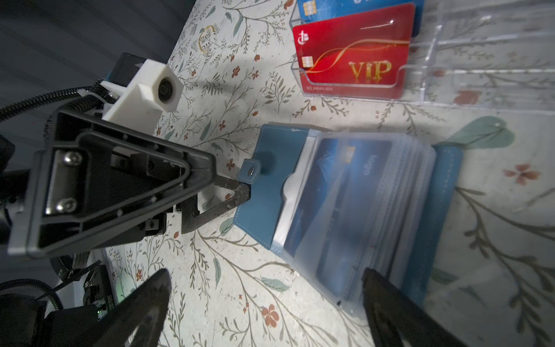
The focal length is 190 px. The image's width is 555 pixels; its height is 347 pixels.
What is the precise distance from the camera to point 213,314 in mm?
191

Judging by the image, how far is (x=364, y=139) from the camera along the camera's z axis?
0.125m

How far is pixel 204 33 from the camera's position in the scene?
384mm

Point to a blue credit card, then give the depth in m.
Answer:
(336, 192), 0.127 m

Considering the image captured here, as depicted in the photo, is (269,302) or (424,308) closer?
(424,308)

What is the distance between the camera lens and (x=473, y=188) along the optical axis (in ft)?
0.360

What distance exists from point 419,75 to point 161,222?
0.245 metres

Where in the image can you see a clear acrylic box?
[480, 60]

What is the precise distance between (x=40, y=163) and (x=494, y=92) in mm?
244

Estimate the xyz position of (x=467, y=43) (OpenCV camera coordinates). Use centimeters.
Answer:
(13.3, -7.8, 12.9)

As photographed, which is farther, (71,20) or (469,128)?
(71,20)

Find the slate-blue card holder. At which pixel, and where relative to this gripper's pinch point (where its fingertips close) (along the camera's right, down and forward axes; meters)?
[264,192], offset (-0.002, -0.031, 0.074)

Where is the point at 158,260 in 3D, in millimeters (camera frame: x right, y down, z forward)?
(-151, 118, 270)

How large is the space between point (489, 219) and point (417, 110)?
0.073 m

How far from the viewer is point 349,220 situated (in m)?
0.115

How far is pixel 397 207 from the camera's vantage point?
0.104 m

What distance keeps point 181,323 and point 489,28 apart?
349 mm

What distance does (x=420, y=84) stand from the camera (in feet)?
0.450

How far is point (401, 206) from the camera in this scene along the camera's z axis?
0.342 feet

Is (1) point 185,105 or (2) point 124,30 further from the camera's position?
(2) point 124,30
